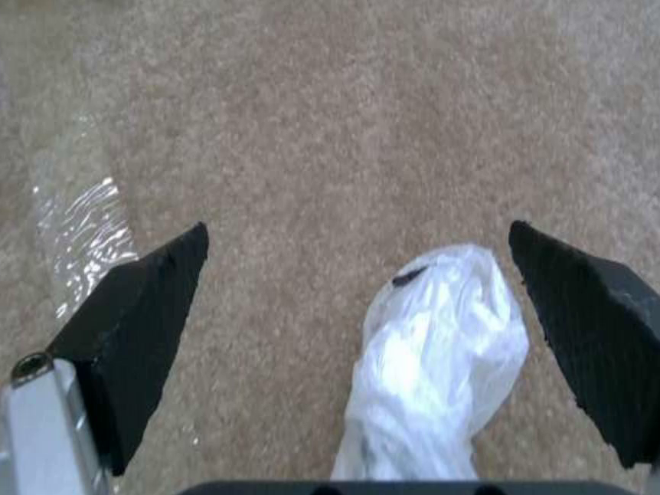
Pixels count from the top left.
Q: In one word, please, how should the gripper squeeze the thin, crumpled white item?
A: Gently
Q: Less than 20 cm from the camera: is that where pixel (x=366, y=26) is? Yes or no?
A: no
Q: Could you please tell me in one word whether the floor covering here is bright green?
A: Beige
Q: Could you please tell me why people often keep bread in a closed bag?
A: A closed bag helps stop the bread from drying out and going stale.
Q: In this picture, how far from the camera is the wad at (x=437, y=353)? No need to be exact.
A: 13 cm
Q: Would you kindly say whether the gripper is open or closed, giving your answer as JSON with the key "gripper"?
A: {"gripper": "open"}
